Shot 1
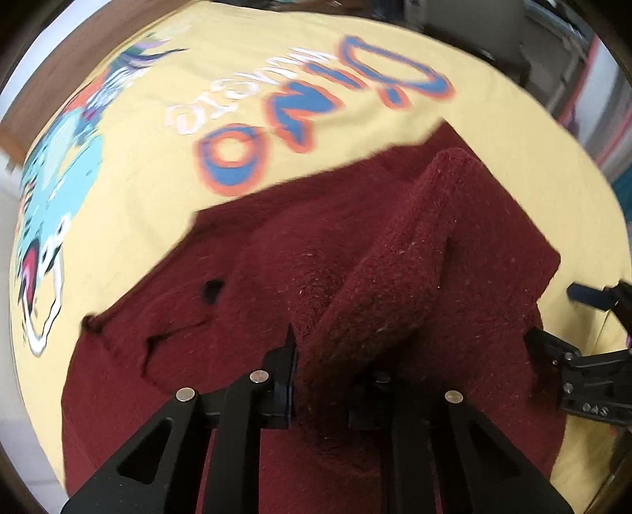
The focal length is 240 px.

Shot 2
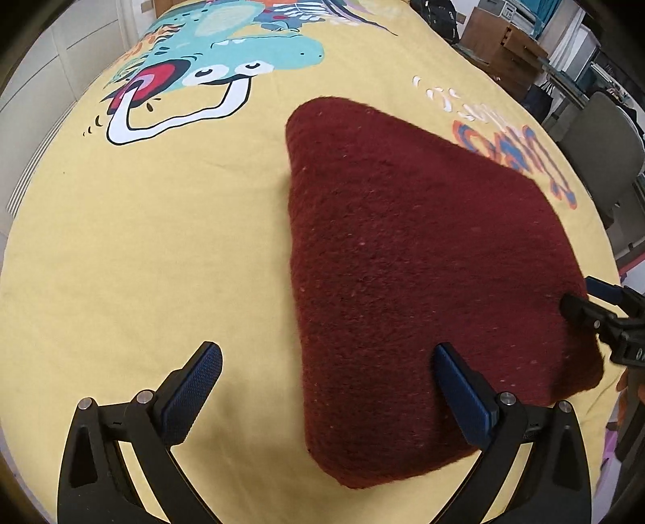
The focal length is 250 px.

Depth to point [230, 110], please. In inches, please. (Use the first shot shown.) 11.9
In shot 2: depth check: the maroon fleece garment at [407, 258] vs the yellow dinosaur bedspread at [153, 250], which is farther yellow dinosaur bedspread
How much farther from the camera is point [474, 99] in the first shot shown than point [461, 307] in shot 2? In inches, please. 6.1
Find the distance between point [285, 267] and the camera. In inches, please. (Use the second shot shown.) 6.9
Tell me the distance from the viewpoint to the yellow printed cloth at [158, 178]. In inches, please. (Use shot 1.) 10.9
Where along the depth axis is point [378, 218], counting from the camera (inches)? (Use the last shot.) 4.5
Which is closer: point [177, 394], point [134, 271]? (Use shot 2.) point [177, 394]
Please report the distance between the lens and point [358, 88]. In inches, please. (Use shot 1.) 11.2
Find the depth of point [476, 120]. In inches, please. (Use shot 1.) 9.8
